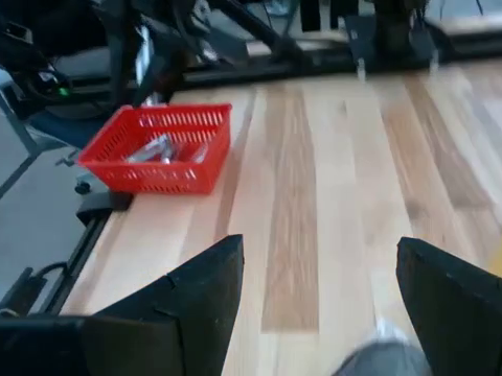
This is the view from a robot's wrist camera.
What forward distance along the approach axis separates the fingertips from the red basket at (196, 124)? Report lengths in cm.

approximately 34.1 cm

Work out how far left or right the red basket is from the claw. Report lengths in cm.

13.0 cm to the left

